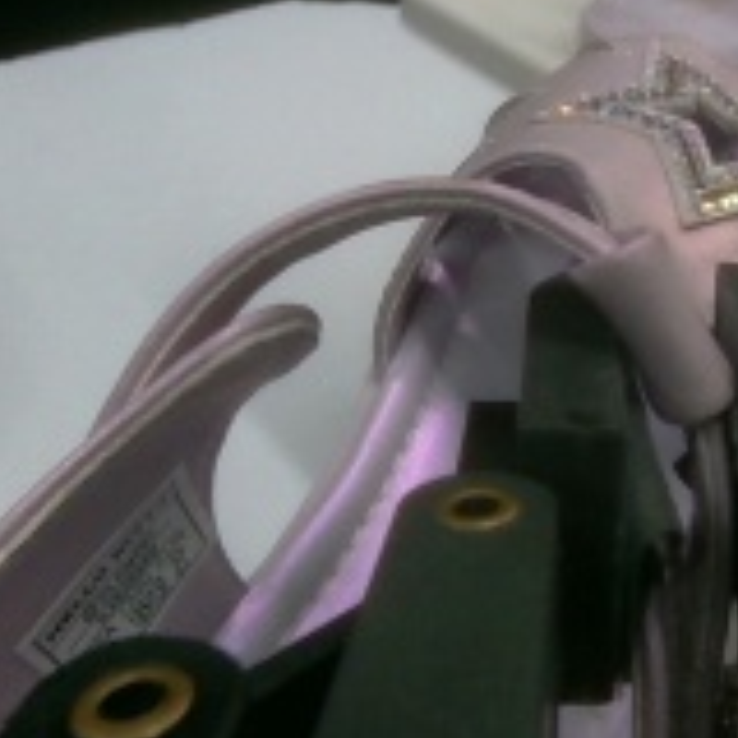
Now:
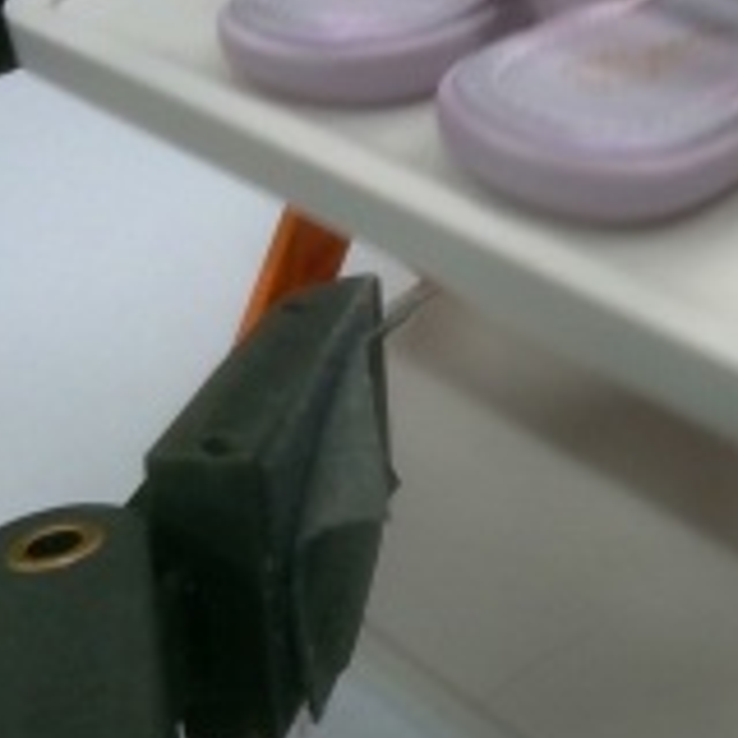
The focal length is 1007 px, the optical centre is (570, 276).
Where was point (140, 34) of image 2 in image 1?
[500, 16]
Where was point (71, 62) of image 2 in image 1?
[451, 29]
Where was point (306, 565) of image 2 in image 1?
on the gripper
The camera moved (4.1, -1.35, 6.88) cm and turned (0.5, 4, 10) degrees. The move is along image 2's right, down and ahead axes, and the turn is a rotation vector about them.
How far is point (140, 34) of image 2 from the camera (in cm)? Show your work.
In image 1: (500, 16)
Lens distortion: small
Without the rotation = (500, 16) rotated by (-0.5, -4, -10) degrees = (386, 45)
Disparity in x = 386 − 140 = 246 px
Pixels from centre = 386 − 570 = -184 px
Depth = (focal length × move right − pixels from centre × move ahead) ÷ disparity = (1007 × 4.1 − (-184) × 6.88) ÷ 246 = (4128.7 − (-1265.92)) ÷ 246 = 5394.62 ÷ 246 = 21.9 cm
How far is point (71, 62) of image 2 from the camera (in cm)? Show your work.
In image 1: (451, 29)
Lens distortion: small
Without the rotation = (451, 29) rotated by (-0.5, -4, -10) degrees = (339, 66)
Disparity in x = 339 − 71 = 268 px
Pixels from centre = 339 − 570 = -231 px
Depth = (focal length × move right − pixels from centre × move ahead) ÷ disparity = (1007 × 4.1 − (-231) × 6.88) ÷ 268 = (4128.7 − (-1589.28)) ÷ 268 = 5717.98 ÷ 268 = 21.3 cm
